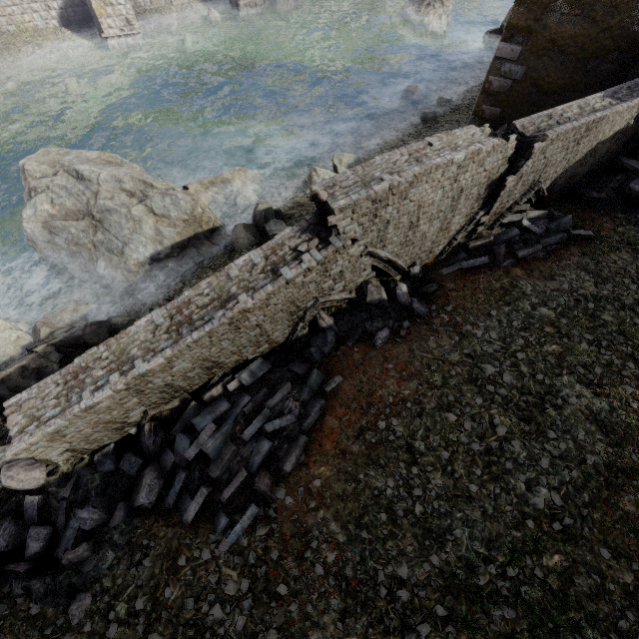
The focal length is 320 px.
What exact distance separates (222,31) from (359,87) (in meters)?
11.8

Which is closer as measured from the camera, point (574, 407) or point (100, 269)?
point (574, 407)

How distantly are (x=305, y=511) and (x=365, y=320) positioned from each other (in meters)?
4.03

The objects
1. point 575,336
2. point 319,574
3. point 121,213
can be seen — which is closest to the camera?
point 319,574

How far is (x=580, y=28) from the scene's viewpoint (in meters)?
9.14

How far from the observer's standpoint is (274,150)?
16.6 metres

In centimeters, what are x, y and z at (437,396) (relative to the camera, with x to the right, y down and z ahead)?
(239, 156, 644)

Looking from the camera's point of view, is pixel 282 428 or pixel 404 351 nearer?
pixel 282 428

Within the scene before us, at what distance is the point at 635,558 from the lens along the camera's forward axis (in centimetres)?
504

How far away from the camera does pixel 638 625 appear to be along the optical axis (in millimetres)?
4648

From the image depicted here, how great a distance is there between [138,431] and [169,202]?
7.18m

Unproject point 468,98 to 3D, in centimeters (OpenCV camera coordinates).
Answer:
(725, -1075, 1552)

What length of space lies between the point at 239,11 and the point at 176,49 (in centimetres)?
563

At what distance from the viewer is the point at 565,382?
6.51 metres

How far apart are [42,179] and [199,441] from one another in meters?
11.4

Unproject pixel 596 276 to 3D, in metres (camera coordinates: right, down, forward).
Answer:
(6.80, -1.07, 7.84)

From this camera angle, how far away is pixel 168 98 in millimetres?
19578

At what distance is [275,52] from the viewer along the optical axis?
22094 millimetres

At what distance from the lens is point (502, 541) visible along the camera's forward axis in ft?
17.1

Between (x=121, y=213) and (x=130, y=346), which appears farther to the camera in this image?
(x=121, y=213)

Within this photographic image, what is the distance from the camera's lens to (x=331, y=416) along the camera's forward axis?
6.45m

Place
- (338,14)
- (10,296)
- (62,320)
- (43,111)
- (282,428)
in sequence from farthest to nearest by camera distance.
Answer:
(338,14)
(43,111)
(10,296)
(62,320)
(282,428)

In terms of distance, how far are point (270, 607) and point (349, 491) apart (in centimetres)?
203
